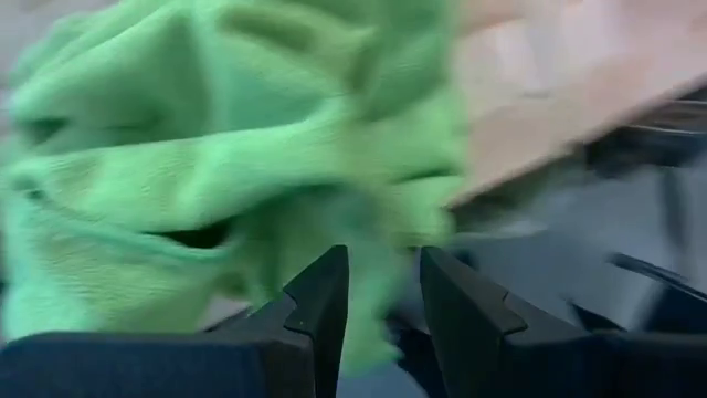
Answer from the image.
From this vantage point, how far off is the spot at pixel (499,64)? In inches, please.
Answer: ~10.1 inches
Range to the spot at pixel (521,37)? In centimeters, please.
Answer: ~25.4 centimeters
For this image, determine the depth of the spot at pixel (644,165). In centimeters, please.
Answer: ~24.7 centimeters
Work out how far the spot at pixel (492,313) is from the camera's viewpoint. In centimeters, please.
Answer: ~6.7 centimeters
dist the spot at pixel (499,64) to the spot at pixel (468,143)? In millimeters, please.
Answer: ~59 millimeters
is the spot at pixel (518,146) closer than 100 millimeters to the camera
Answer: Nope
